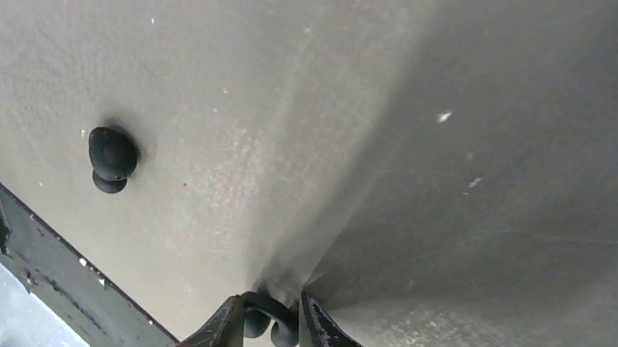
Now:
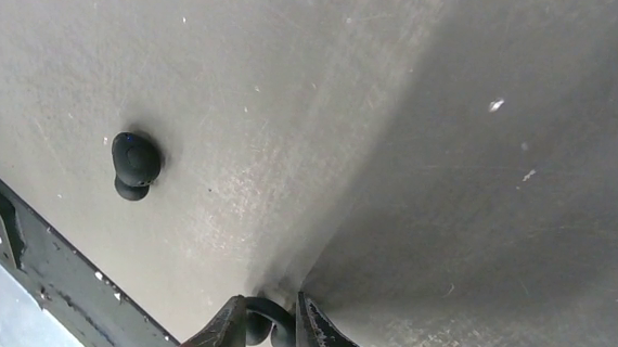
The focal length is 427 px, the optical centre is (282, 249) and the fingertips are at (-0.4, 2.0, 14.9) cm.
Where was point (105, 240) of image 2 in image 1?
[87, 228]
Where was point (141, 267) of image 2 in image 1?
[123, 255]
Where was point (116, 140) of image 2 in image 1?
[92, 135]
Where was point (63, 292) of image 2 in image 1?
[49, 277]
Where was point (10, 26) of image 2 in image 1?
out of view
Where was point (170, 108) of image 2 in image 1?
[144, 105]
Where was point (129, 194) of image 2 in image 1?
[106, 188]
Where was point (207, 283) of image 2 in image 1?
[187, 272]
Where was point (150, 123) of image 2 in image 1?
[125, 118]
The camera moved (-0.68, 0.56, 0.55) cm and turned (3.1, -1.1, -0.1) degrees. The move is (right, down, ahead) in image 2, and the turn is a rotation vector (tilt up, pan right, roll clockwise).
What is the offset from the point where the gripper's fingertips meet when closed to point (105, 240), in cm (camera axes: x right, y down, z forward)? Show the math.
In image 1: (87, 228)
Lens distortion: small
Without the rotation = (87, 228) rotated by (-3.1, 1.1, 0.1) degrees = (97, 251)
Disparity in y = 251 - 240 = 11 px
Pixels from centre = 251 - 249 = 2 px
Depth = (focal length * move down - pixels from centre * move ahead) / disparity = (427 * 0.56 - 2 * 0.55) / 11 = (239.12 - 1.1) / 11 = 238.02 / 11 = 21.6 cm
Right of the camera = (x - centre x) * depth / focal length = (105 - 282) * 21.6 / 427 = -9.0 cm
Down from the camera = (y - centre y) * depth / focal length = (240 - 249) * 21.6 / 427 = -0.5 cm
From the fingertips = (right, down, depth) - fingertips = (-9.0, -0.5, 21.6) - (-0.4, 2.0, 14.9) = (-8.6, -2.5, 6.7) cm
Is that point where the fingertips would close? no
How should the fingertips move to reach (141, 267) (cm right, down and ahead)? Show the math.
In image 1: (123, 255)
Lens distortion: small
Without the rotation = (123, 255) rotated by (-3.1, 1.1, 0.1) degrees = (132, 278)
Disparity in y = 278 - 267 = 11 px
Pixels from centre = 278 - 249 = 29 px
Depth = (focal length * move down - pixels from centre * move ahead) / disparity = (427 * 0.56 - 29 * 0.55) / 11 = (239.12 - 15.95) / 11 = 223.17 / 11 = 20.3 cm
Right of the camera = (x - centre x) * depth / focal length = (141 - 282) * 20.3 / 427 = -6.7 cm
Down from the camera = (y - centre y) * depth / focal length = (267 - 249) * 20.3 / 427 = 0.9 cm
From the fingertips = (right, down, depth) - fingertips = (-6.7, 0.9, 20.3) - (-0.4, 2.0, 14.9) = (-6.3, -1.1, 5.4) cm
Is that point where the fingertips would close? no
